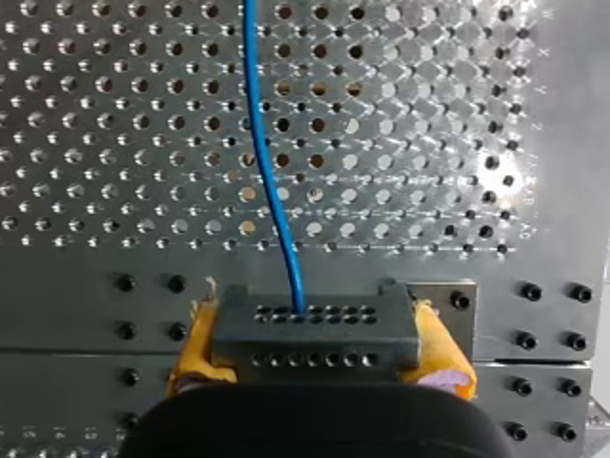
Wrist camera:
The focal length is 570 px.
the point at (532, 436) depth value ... 35.9 cm
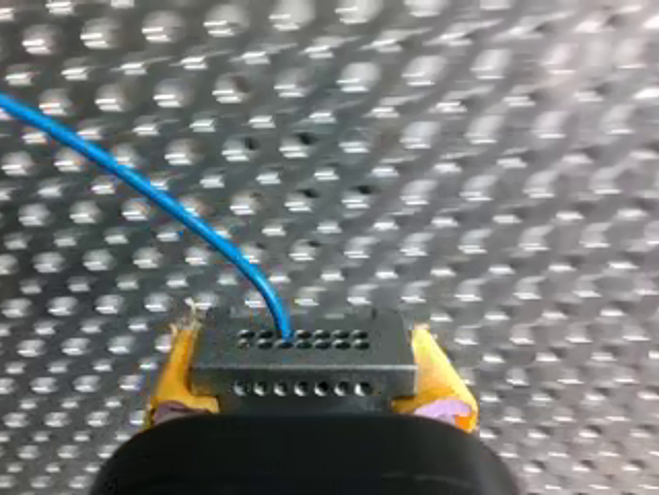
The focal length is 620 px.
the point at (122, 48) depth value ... 19.8 cm
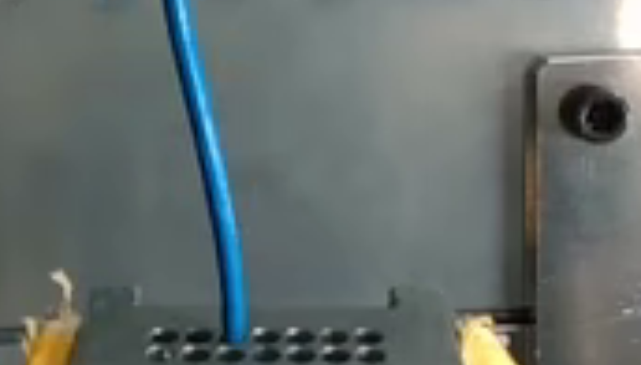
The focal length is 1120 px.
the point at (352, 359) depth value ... 11.6 cm
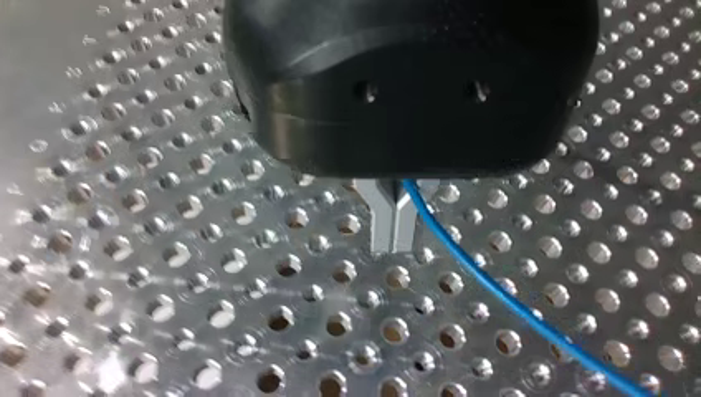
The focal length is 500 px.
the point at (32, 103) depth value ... 20.6 cm
